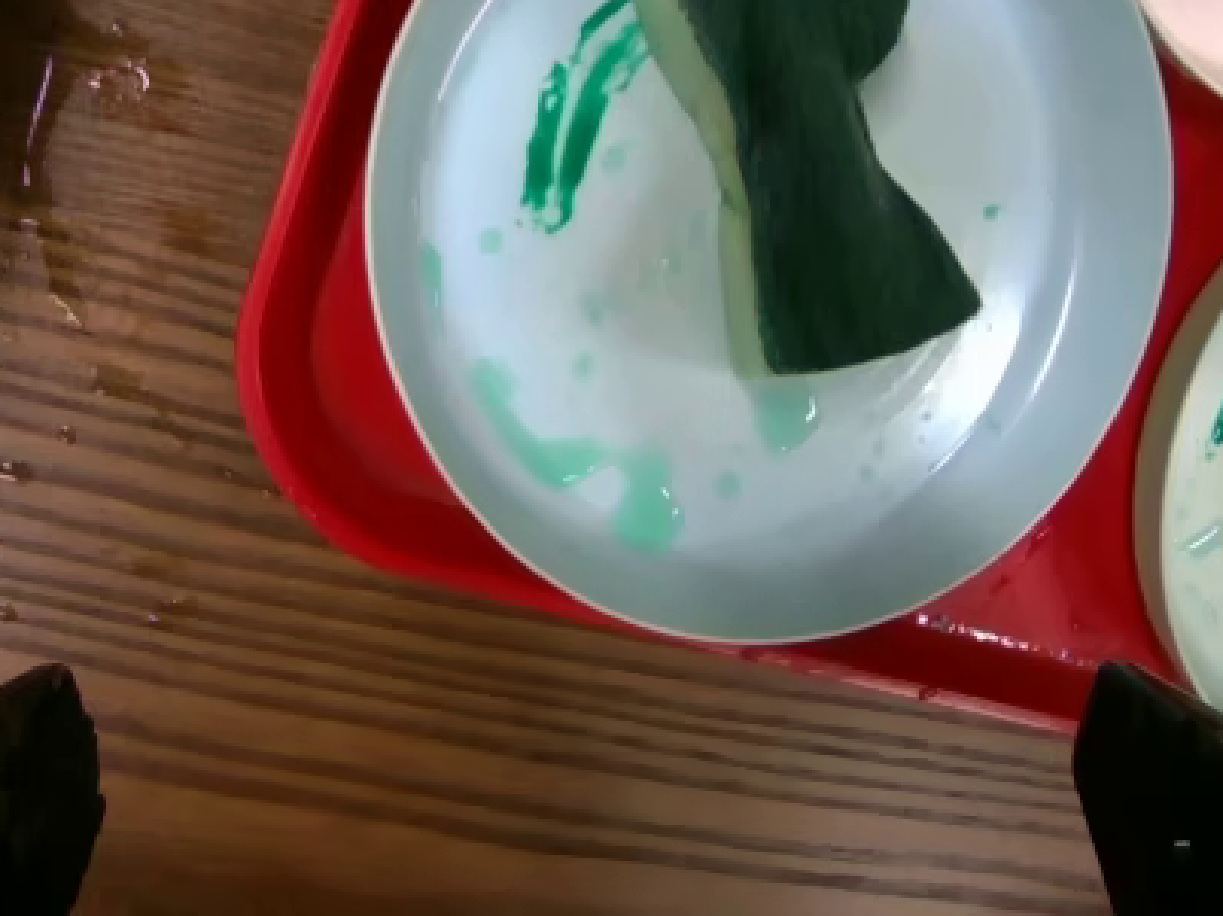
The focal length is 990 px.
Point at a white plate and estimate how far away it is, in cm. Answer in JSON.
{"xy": [792, 506], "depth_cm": 23.8}
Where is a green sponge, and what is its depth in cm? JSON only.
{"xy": [774, 4], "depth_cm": 18.9}
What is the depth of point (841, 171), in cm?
19.8
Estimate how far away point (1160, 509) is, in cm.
25.5
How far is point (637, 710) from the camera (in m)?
0.24
